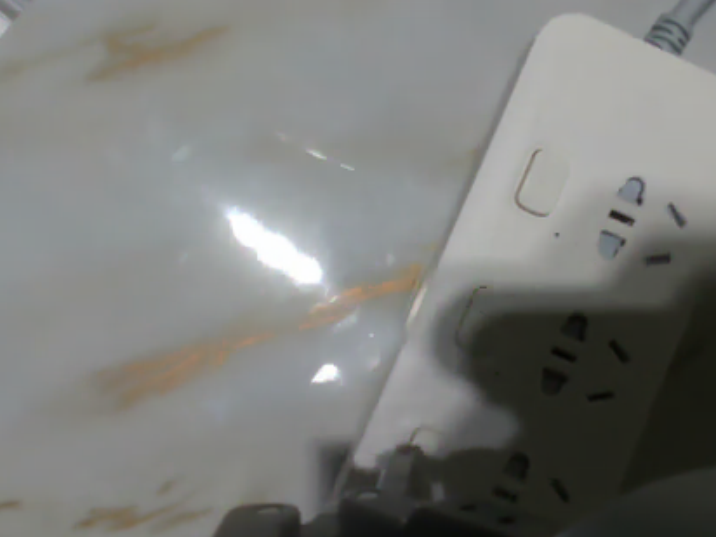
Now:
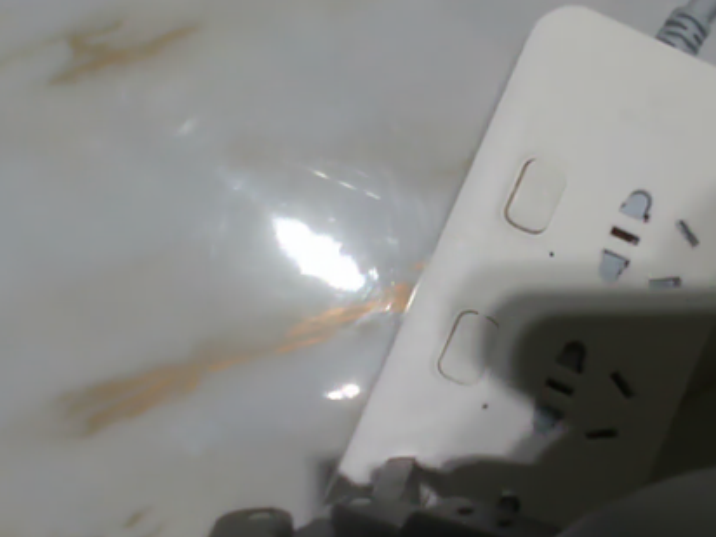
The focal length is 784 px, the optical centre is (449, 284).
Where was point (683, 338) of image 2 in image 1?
[674, 310]
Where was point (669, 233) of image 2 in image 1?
[660, 215]
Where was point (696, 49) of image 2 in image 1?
[680, 51]
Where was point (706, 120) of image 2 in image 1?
[691, 114]
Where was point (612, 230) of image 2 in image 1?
[610, 212]
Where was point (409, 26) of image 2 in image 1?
[419, 30]
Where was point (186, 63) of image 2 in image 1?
[214, 62]
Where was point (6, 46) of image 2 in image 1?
[43, 45]
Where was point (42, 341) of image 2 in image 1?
[79, 321]
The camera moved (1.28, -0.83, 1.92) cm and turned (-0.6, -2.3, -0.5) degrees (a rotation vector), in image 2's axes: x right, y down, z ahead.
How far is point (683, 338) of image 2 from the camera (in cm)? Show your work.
In image 1: (674, 310)
Lens distortion: small
Corrected for the turn = (674, 310) rotated by (0.6, 2.3, 0.5) degrees = (708, 304)
Shift in y = 304 - 338 = -34 px
Pixels from centre = 304 - 284 = 20 px
Depth = (focal length * move down - pixels from centre * move ahead) / shift = (784 * (-0.83) - 20 * 1.92) / (-34) = (-650.72 - 38.4) / (-34) = -689.12 / (-34) = 20.3 cm
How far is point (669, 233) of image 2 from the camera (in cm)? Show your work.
In image 1: (660, 215)
Lens distortion: small
Corrected for the turn = (660, 215) rotated by (0.6, 2.3, 0.5) degrees = (695, 208)
Shift in x = 695 - 669 = 26 px
Pixels from centre = 695 - 449 = 246 px
Depth = (focal length * move right - pixels from centre * move ahead) / shift = (784 * 1.28 - 246 * 1.92) / 26 = (1003.52 - 472.32) / 26 = 531.2 / 26 = 20.4 cm
